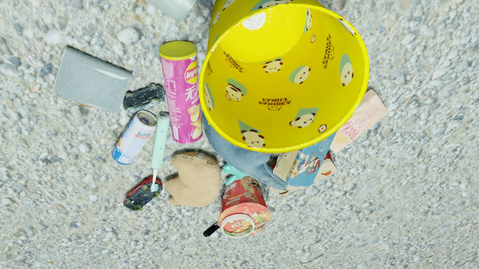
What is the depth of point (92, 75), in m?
0.669
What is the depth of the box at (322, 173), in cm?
87.4
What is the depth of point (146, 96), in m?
0.704
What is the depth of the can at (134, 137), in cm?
77.6
